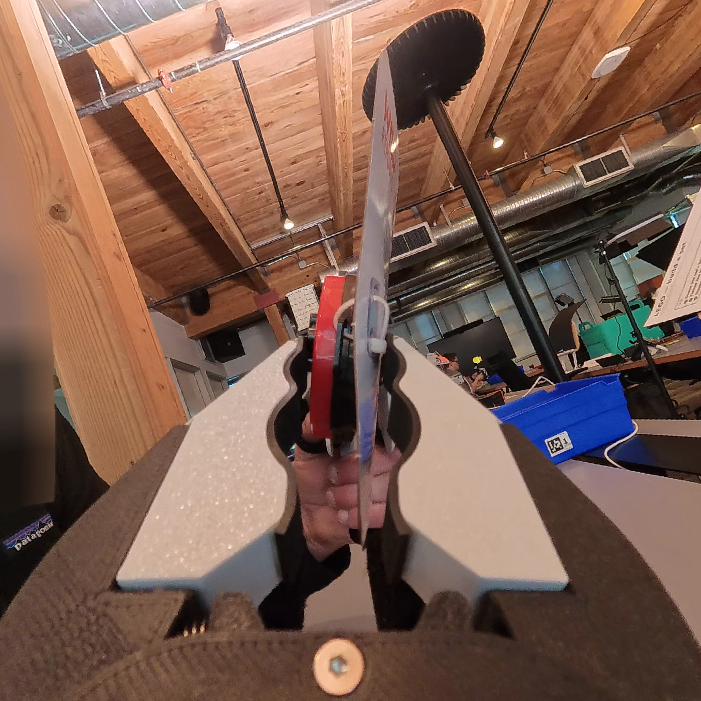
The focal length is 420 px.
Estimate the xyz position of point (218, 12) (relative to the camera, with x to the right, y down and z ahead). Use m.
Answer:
(-0.753, -1.906, 2.505)

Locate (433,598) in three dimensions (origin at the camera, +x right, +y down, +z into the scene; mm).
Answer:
(12, 36, 58)

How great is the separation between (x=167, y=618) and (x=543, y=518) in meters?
0.06

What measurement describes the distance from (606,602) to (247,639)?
0.05m

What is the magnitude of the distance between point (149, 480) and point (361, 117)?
168.32 inches

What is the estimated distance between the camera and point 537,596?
0.194 ft

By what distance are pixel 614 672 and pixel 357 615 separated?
46.0cm

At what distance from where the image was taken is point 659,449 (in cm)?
58.8

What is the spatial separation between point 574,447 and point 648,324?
0.905 ft

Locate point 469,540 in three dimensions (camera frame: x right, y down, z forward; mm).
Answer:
(20, 32, 67)

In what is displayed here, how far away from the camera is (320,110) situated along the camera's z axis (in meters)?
3.56

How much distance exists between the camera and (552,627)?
55 millimetres

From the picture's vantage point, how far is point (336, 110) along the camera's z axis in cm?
314.3

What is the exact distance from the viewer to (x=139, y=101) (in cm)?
245.9

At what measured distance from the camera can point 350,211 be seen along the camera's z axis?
4.59 meters

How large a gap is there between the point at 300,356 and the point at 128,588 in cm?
7.5

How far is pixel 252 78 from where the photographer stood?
10.007 ft

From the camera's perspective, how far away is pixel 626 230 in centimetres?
221.9
